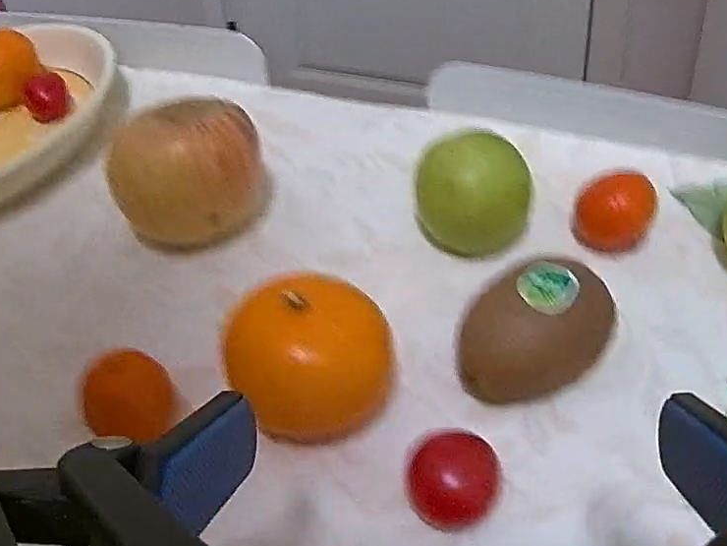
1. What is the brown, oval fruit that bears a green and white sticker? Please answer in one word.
Kiwi
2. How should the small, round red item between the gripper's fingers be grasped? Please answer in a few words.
Gently, with a light grip
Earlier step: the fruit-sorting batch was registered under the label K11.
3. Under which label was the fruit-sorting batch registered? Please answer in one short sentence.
The batch was registered under the label K11.
4. Need depth of the item at pixel (308, 353) from the camera. (Unit: millimeters)
~236 mm
5. Not the length, the width: how wide is the item at pixel (308, 353)? (Unit: millimeters)
~60 mm
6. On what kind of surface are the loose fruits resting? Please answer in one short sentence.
They are resting on a white tabletop with a faint mottled pattern.
